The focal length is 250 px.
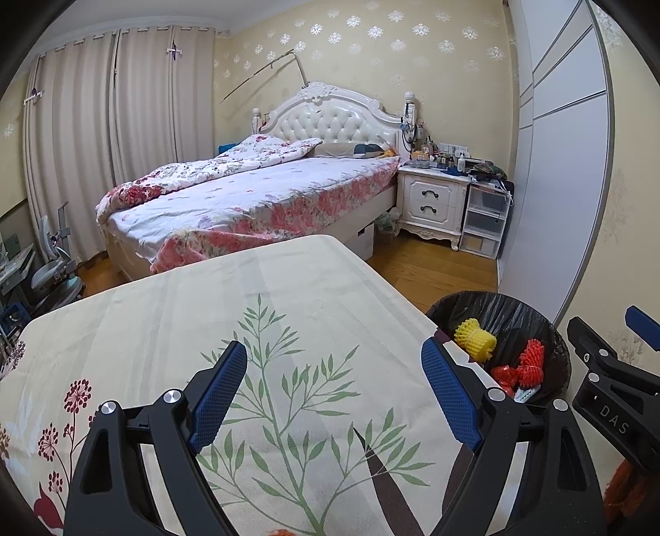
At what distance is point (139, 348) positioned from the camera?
0.233 m

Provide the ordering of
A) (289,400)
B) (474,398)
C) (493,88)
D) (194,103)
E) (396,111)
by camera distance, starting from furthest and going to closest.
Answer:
(194,103) → (396,111) → (493,88) → (289,400) → (474,398)

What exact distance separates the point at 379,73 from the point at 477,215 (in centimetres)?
153.0

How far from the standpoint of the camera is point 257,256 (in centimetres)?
41.5

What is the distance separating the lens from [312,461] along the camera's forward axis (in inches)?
5.85

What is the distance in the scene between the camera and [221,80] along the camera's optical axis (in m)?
2.341

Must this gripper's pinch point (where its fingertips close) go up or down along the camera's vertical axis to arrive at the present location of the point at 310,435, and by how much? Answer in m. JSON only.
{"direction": "down", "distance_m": 0.088}

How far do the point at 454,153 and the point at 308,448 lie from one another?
2245 mm

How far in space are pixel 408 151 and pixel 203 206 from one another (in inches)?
69.84

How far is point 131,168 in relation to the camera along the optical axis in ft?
6.114

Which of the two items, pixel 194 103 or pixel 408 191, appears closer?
pixel 408 191

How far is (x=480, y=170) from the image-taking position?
1455mm

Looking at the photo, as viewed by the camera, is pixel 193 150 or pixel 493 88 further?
pixel 193 150

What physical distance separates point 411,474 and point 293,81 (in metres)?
3.045

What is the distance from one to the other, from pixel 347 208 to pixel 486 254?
1.193m

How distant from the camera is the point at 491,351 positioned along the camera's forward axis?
349 millimetres

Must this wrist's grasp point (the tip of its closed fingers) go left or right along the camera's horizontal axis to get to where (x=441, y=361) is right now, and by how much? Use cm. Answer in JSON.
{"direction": "right", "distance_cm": 4.3}

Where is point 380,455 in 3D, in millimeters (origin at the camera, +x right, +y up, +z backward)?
(35, -132, -151)

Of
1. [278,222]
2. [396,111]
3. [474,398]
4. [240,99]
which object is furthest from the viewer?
[240,99]

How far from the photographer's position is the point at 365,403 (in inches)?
7.51

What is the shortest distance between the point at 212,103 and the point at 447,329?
11.834 ft

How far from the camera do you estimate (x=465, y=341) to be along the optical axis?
375 millimetres

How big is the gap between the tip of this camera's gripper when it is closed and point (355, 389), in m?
0.099

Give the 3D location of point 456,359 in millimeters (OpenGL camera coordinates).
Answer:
(121, -82, -219)

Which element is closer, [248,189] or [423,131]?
[248,189]

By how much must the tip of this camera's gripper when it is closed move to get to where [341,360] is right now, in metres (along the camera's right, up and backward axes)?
(0.007, -0.045, -0.102)

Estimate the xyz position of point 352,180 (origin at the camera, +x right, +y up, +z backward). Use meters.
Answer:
(0.092, 0.484, -1.211)
